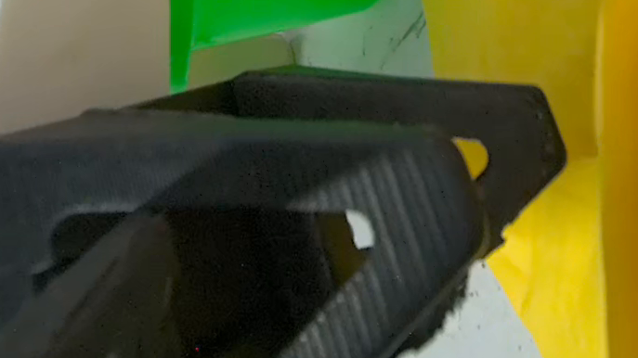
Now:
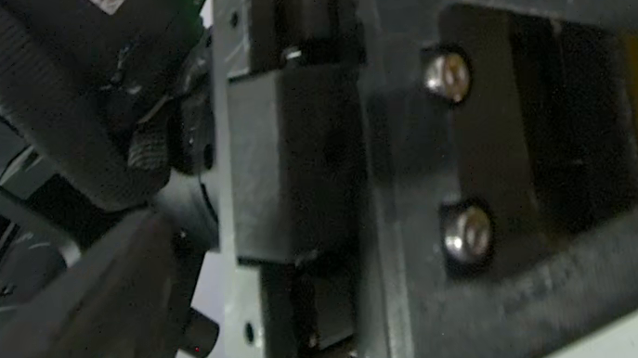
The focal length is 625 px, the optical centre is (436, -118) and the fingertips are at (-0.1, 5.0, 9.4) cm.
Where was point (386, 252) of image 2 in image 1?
out of view
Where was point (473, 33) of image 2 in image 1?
[97, 236]
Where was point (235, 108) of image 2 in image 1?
out of view
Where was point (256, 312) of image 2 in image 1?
out of view
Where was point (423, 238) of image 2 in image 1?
out of view
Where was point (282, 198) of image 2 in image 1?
out of view
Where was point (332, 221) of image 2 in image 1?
out of view
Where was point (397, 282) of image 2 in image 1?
out of view
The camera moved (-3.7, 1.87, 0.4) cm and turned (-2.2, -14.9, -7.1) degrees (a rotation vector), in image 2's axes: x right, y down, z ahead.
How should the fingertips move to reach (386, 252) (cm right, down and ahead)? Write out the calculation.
Match in image 1: out of view, so can't triangulate
Depth by eye ≈ 9.2 cm
Right of the camera ≈ -0.7 cm
Down from the camera ≈ 5.1 cm
Offset = (right, down, depth) − fingertips = (-0.7, 5.1, 9.2) − (-0.1, 5.0, 9.4) = (-0.6, 0.1, -0.2) cm
Between the fingers? yes
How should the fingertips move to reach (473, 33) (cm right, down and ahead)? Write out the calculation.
Match in image 1: (97, 236)
Lens distortion: small
Without the rotation = (97, 236) rotated by (2.2, 14.9, 7.1) degrees = (255, 142)
Shift in x = 255 − 473 = -218 px
Pixels from centre = 255 − 436 = -181 px
Depth = (focal length × move right − pixels from centre × move ahead) ÷ shift = (625 × (-3.7) − (-181) × 0.4) ÷ (-218) = (-2312.5 − (-72.4)) ÷ (-218) = -2240.1 ÷ (-218) = 10.3 cm
Right of the camera ≈ 0.6 cm
Down from the camera ≈ 2.3 cm
Offset = (right, down, depth) − fingertips = (0.6, 2.3, 10.3) − (-0.1, 5.0, 9.4) = (0.7, -2.7, 0.9) cm
Between the fingers? no
